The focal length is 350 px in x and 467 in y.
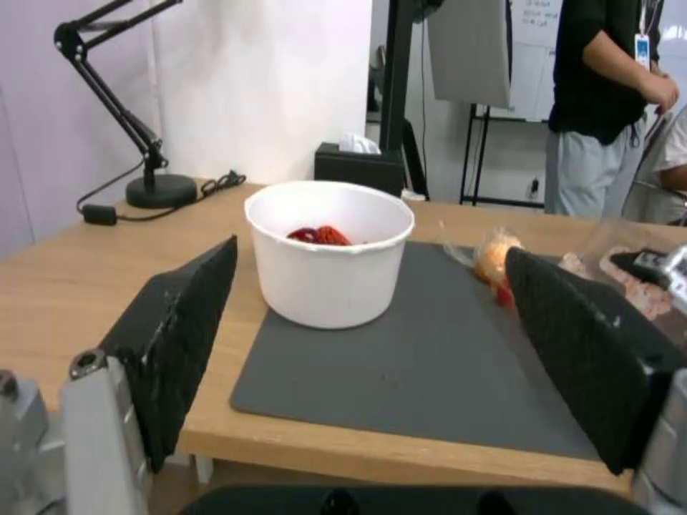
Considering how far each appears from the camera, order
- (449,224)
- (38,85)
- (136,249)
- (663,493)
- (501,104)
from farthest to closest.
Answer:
(501,104)
(38,85)
(449,224)
(136,249)
(663,493)

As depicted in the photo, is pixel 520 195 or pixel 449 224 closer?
pixel 449 224

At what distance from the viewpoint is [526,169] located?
283.8 centimetres

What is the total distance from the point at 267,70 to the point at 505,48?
1276 millimetres

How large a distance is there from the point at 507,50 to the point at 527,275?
6.001ft

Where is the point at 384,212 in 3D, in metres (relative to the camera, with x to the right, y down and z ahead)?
(0.063, -0.049, 0.536)

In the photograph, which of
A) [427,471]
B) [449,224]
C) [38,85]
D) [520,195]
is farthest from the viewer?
[520,195]

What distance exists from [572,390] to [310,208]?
503 millimetres

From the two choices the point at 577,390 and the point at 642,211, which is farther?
the point at 642,211

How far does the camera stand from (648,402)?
7.2 cm

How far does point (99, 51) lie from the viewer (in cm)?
84.3

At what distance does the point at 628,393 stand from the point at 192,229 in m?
0.686

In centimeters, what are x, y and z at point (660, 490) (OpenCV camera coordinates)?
(6.5, 3.7, 7.1)

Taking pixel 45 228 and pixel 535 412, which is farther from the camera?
pixel 45 228

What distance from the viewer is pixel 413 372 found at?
38.0 cm

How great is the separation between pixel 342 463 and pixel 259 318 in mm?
193

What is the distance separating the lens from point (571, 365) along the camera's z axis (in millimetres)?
93

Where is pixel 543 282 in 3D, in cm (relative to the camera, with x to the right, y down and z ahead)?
(6.0, 0.6, 10.4)

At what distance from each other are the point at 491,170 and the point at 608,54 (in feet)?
5.327

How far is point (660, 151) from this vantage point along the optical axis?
5.870 feet

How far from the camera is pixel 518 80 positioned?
2594 mm

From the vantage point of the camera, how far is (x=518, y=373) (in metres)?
0.387

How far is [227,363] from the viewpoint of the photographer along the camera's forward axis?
38.4 centimetres
